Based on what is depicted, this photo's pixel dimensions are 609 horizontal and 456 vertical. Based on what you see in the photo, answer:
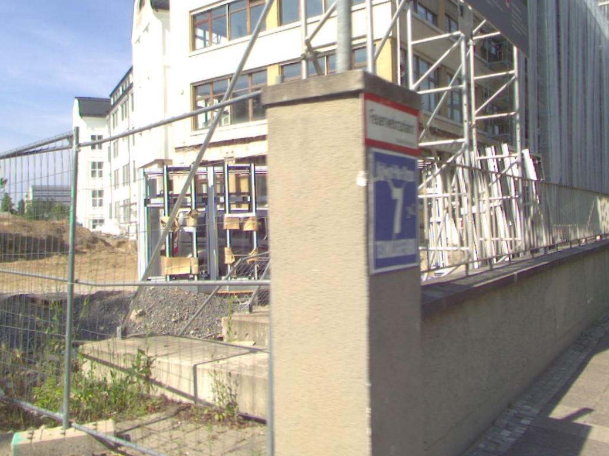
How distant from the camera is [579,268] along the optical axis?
6753 millimetres

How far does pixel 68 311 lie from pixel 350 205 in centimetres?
825

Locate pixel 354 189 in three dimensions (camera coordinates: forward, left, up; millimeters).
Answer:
(2328, -195, 150)

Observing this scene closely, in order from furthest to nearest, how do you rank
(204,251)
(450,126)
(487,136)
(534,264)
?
(487,136) > (450,126) > (204,251) > (534,264)

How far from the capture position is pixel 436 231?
346 cm

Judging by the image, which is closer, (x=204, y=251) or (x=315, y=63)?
(x=315, y=63)

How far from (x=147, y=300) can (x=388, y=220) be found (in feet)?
21.4

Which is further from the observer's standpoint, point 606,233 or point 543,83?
point 543,83

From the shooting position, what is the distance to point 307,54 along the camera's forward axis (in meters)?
4.16

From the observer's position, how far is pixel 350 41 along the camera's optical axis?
101 inches

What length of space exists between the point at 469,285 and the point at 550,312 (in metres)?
2.15

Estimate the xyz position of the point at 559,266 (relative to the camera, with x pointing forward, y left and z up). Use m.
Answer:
(5.69, -2.39, -0.34)

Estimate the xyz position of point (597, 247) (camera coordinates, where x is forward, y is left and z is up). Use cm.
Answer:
(793, -382, -23)

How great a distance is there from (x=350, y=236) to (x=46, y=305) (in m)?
9.10

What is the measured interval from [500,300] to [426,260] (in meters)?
1.59

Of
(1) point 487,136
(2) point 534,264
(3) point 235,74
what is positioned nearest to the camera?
(3) point 235,74

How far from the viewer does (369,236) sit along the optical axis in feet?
7.63

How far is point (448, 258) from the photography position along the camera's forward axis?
3.69m

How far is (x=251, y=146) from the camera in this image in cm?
2800

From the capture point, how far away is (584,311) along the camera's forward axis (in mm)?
7045

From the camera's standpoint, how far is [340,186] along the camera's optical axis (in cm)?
235

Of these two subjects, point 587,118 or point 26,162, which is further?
point 587,118

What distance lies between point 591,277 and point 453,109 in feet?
81.4
